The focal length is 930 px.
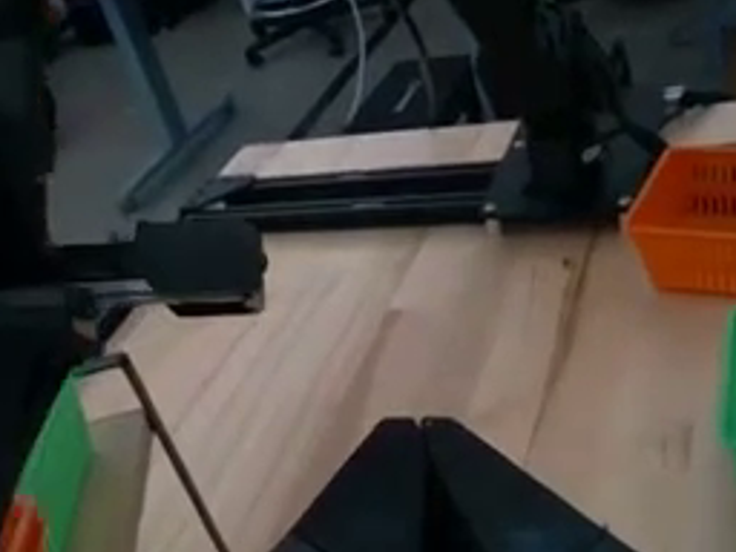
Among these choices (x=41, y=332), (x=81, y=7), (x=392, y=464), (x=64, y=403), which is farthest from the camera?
(x=81, y=7)

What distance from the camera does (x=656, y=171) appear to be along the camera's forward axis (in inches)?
26.93

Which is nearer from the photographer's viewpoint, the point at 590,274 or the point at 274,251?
the point at 590,274

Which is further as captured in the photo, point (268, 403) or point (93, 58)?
point (93, 58)

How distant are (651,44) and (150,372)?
8.609 feet

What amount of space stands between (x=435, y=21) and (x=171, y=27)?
5.644ft

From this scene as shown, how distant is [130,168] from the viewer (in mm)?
3339

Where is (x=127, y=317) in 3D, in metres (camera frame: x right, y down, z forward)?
(-0.215, 0.038, 0.828)

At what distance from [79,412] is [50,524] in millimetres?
66

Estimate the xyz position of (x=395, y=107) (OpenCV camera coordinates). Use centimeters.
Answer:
(7.5, -47.5, 266.5)

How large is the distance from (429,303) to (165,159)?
2.686m

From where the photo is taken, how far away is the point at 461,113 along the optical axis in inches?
104.30

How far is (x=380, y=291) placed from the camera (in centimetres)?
75.3

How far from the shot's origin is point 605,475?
1.758 feet

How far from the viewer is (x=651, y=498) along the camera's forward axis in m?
0.514

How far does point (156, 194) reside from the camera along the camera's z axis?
317.7 cm

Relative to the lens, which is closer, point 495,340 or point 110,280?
point 110,280

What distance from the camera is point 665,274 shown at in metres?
0.647

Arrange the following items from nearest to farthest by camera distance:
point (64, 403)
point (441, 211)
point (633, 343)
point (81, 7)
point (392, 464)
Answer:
1. point (392, 464)
2. point (64, 403)
3. point (633, 343)
4. point (441, 211)
5. point (81, 7)

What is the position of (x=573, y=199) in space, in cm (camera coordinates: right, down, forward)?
(16.3, -6.0, 74.8)

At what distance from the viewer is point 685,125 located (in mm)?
839

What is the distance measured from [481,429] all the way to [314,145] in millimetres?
507

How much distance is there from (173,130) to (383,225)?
2.637 meters
